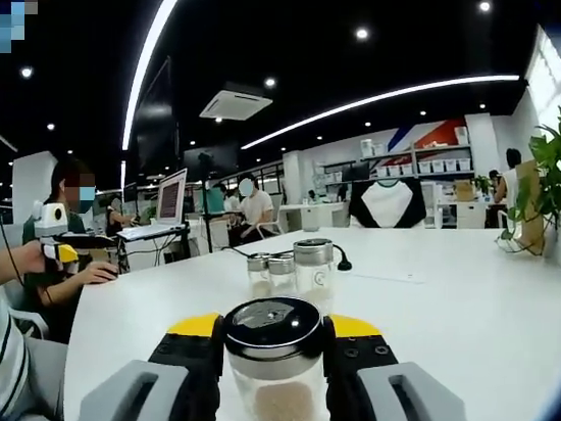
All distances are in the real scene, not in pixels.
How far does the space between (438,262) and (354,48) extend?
3013mm

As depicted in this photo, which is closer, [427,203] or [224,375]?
[224,375]

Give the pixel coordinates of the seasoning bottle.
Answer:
[274,384]

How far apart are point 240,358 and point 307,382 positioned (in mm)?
42

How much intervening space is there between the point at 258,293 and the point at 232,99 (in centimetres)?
315.3

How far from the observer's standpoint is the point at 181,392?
0.04 m

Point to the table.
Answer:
(479,323)

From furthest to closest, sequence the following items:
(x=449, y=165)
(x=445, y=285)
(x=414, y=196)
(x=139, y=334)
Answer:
(x=449, y=165) > (x=414, y=196) > (x=445, y=285) > (x=139, y=334)

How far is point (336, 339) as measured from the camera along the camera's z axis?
0.08 metres

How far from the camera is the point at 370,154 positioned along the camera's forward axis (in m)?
4.85

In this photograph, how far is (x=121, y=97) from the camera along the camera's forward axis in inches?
88.41

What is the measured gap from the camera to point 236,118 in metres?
3.55

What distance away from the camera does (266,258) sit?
35.8 cm

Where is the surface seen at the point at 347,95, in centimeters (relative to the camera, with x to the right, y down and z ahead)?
(130.5, -223.7, 360.9)

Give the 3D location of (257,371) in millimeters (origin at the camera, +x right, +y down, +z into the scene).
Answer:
(-10, 77, 82)

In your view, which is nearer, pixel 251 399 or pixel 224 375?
pixel 251 399

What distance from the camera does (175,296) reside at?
0.40 metres

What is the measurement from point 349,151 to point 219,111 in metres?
3.46

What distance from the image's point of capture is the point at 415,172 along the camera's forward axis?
402.9 centimetres
